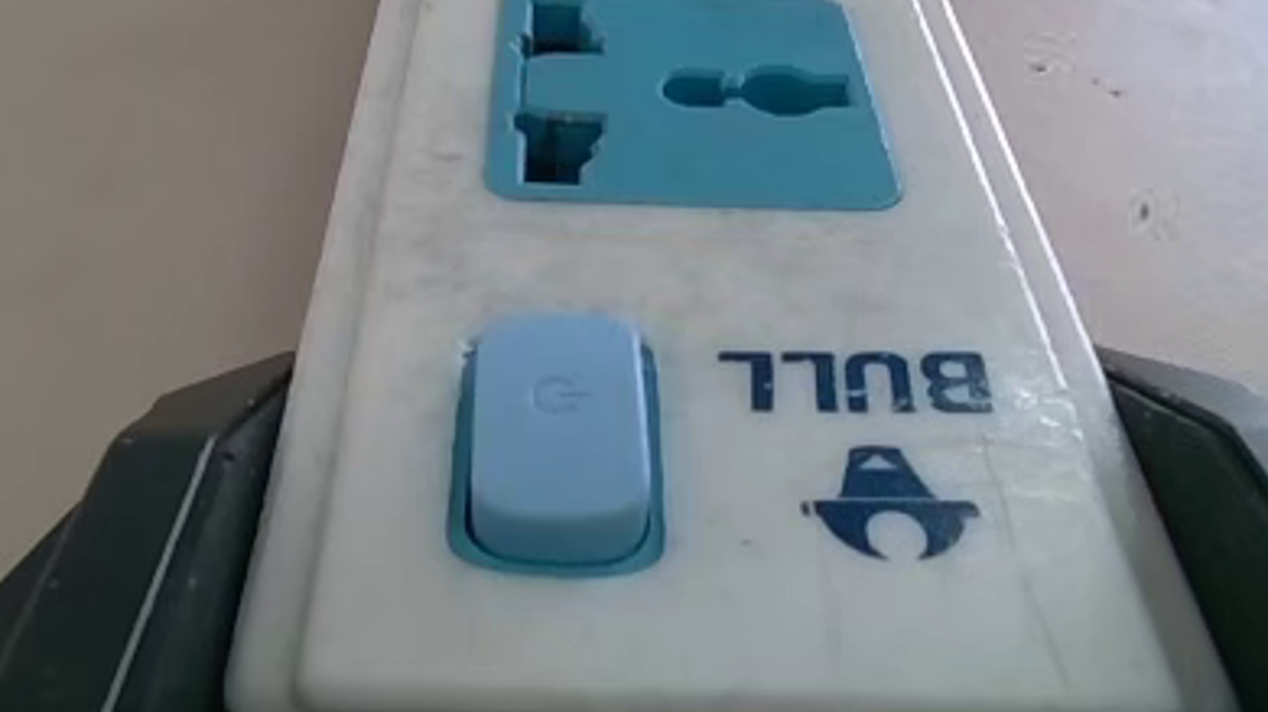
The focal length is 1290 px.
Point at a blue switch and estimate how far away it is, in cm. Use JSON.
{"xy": [560, 408], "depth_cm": 7.9}
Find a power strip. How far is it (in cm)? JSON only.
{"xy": [720, 593], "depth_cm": 7.2}
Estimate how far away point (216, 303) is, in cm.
13.6
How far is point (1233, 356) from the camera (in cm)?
13.9
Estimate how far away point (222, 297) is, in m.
0.137
